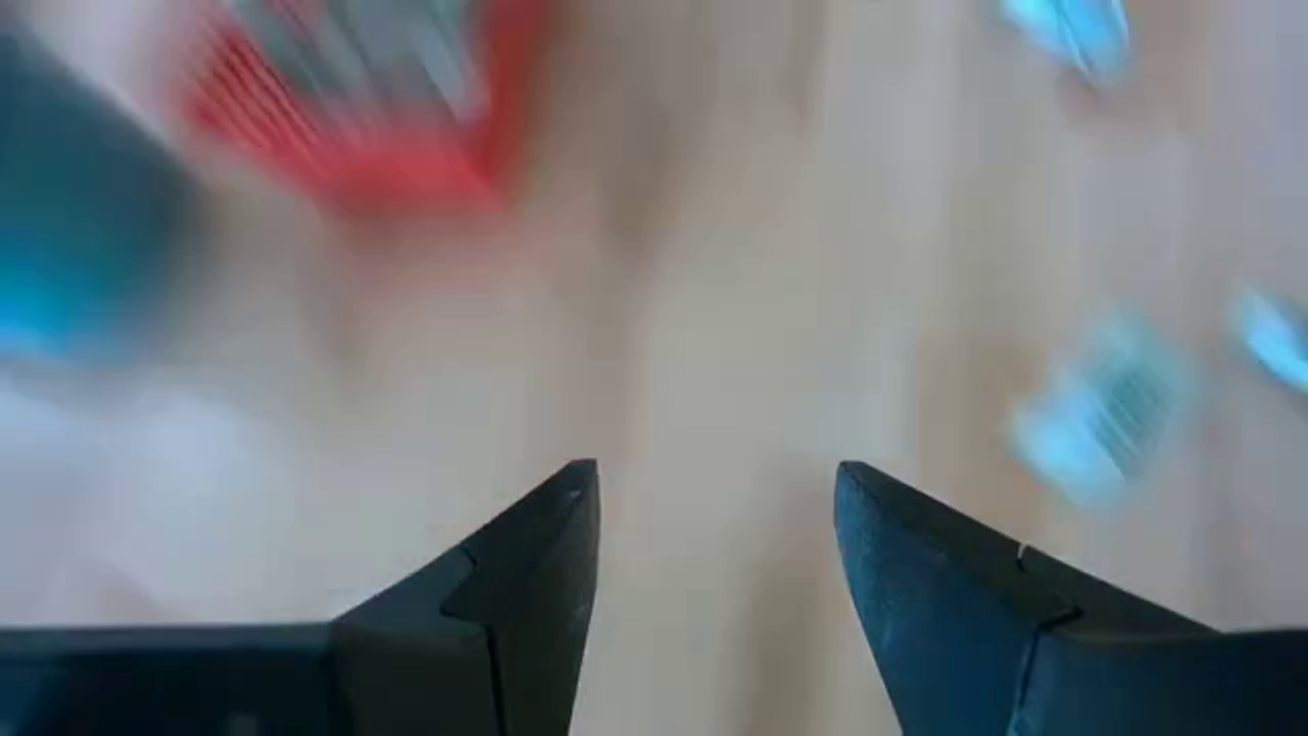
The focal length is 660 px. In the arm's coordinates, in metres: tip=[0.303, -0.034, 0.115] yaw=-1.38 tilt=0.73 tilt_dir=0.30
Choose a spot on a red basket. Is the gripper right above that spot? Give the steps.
Red basket: at (415, 162)
Going straight down, the gripper lands at: (728, 562)
Error right in the image: about -0.093 m
Error up in the image: about 0.118 m
Image right, in the arm's axes = (cos(yaw), sin(yaw)) = (cos(-1.38), sin(-1.38)) = (0.190, -0.982)
Image up, in the arm's axes = (-sin(yaw), cos(yaw)) = (0.982, 0.190)
Move = error right * image right + error up * image up = -0.093 * (0.190, -0.982) + 0.118 * (0.982, 0.190) = (0.098, 0.114) m
Goal = tip + move = (0.303, -0.034) + (0.098, 0.114) = (0.401, 0.080) m
Length of the move = sqrt(0.098^2 + 0.114^2) = 0.150 m
Lined up (within 0.02 m)? 0.150 >= 0.02, so no
